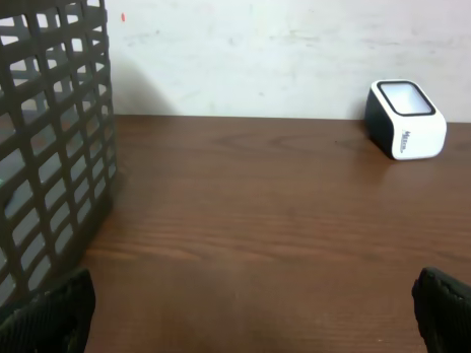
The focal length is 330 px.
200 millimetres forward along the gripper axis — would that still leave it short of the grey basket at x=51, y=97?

no

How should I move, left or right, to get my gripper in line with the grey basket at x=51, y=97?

left

